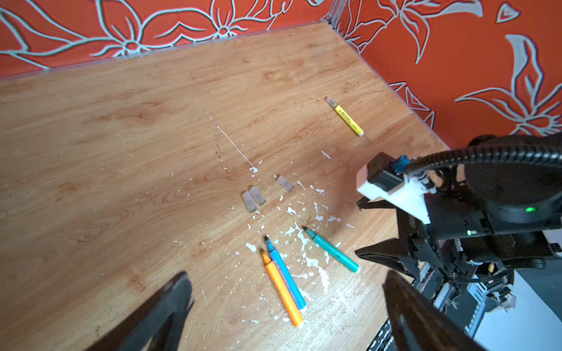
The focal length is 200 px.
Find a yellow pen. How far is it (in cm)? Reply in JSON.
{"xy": [330, 100], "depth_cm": 54.7}
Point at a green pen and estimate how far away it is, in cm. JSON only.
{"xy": [323, 243], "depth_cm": 36.4}
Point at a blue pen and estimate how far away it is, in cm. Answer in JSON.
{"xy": [274, 254], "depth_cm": 33.5}
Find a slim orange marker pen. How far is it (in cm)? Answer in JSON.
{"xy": [295, 316], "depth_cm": 30.2}
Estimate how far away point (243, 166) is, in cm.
40.2
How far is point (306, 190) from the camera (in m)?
0.415
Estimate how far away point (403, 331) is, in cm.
7.5
